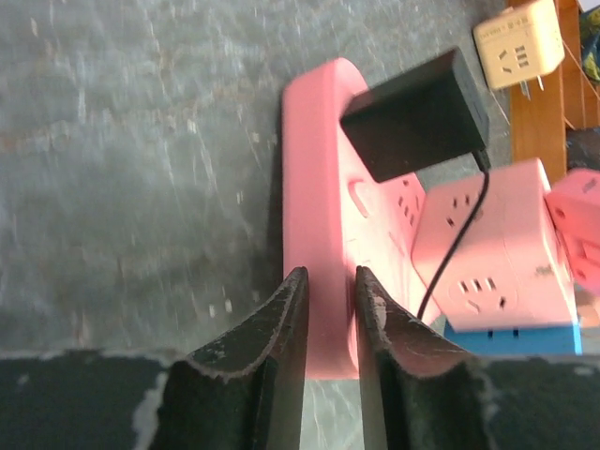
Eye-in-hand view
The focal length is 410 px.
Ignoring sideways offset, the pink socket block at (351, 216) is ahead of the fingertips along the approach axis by 18 millimeters.
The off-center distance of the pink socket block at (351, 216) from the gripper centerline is 7 millimeters right.
